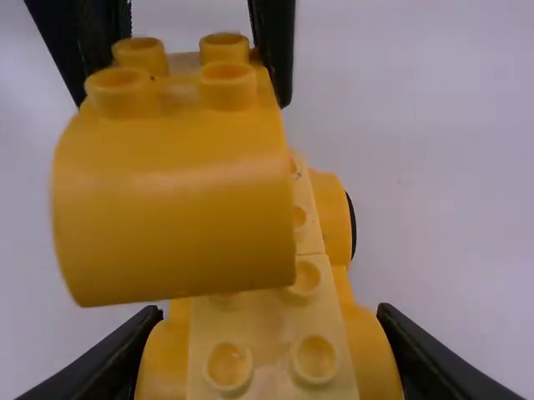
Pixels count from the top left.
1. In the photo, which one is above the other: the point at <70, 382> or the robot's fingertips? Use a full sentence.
In the photo, the robot's fingertips are above the point at <70, 382>.
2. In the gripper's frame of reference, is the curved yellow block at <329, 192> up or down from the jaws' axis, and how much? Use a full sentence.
The up/down move of the end effector in its own frame that lines it up with the curved yellow block at <329, 192> is 34 mm up.
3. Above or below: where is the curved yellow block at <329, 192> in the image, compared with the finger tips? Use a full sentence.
The curved yellow block at <329, 192> appears above the finger tips in the image.
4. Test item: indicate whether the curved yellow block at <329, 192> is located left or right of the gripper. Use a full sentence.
To reach the curved yellow block at <329, 192>, the hand has to go right.
